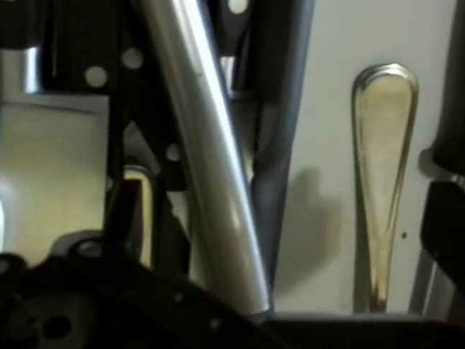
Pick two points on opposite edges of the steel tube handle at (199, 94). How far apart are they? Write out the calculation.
True span ≈ 2.0 cm
Edge pixels: (170, 102), (225, 88)
Span in the image = √((225 - 170)² + (102 - 88)²) = 57 px
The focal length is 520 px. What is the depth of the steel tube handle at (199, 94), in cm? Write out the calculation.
Distance from the camera = focal length × true span / span in the image = 520 × 2.0 / 57 = 18.2 cm
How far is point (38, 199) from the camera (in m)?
0.19
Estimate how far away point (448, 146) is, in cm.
22.5
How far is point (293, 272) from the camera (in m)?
0.24
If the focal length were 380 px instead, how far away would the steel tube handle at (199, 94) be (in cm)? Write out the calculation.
Distance from the camera = focal length × true span / span in the image = 380 × 2.0 / 57 = 13.3 cm
